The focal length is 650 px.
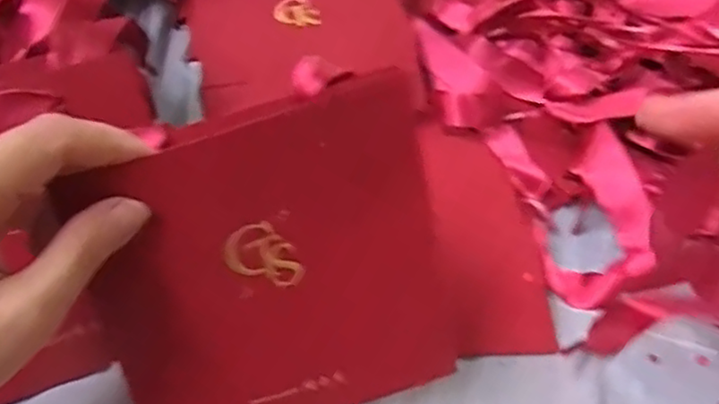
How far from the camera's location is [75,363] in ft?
0.96

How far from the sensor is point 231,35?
453 millimetres

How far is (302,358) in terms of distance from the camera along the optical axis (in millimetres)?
272

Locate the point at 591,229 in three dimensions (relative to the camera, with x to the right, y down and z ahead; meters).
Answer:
(0.129, 0.018, 0.401)

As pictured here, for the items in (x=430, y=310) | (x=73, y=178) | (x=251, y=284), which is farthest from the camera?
(x=430, y=310)

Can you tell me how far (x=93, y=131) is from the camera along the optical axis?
0.21 metres

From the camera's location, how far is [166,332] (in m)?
0.24

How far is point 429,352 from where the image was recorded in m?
0.29

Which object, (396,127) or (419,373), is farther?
(419,373)

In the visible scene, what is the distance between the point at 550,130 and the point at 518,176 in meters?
0.03

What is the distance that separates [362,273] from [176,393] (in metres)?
0.09

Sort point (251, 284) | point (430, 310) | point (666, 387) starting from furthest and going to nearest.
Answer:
point (666, 387) > point (430, 310) > point (251, 284)

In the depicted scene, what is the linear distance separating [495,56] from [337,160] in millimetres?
238

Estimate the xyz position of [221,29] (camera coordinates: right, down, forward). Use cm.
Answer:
(-9.7, -11.8, 45.3)

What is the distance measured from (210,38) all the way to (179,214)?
25.5cm

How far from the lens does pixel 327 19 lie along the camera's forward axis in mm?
467

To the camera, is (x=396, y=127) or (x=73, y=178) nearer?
(x=73, y=178)

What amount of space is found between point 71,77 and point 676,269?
1.051ft

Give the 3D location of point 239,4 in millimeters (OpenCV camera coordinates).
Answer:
(-86, -137, 462)

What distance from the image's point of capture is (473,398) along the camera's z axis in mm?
317

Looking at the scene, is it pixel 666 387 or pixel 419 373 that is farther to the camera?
pixel 666 387

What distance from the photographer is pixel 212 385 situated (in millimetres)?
264

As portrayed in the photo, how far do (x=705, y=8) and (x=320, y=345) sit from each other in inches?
12.32
